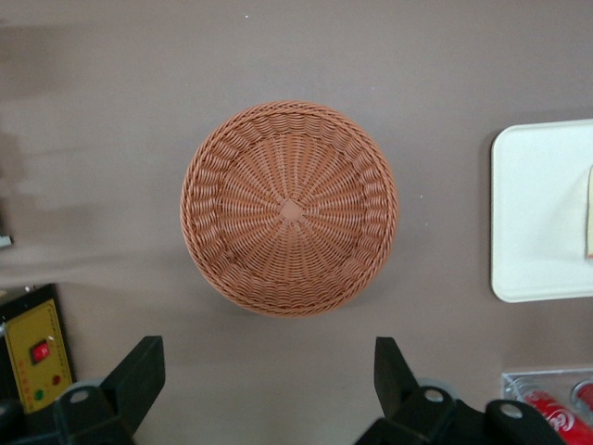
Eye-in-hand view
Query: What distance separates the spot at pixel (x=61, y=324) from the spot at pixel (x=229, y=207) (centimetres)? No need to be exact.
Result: Roughly 33cm
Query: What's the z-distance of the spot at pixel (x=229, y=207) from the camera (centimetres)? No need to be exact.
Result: Roughly 53cm
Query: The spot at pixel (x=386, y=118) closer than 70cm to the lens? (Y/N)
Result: Y
